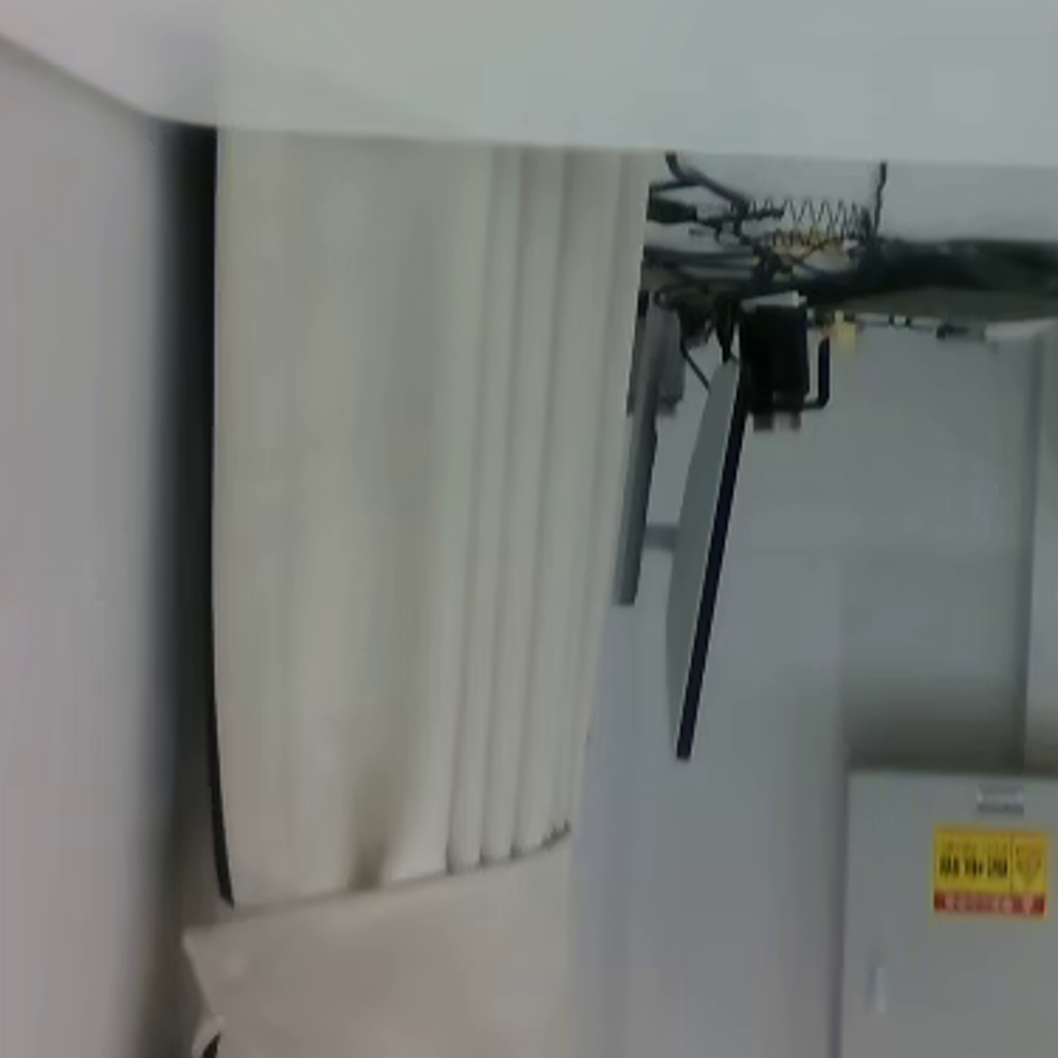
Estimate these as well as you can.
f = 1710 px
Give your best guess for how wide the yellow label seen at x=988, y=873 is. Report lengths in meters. 0.163m
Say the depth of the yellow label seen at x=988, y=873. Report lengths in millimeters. 2400mm
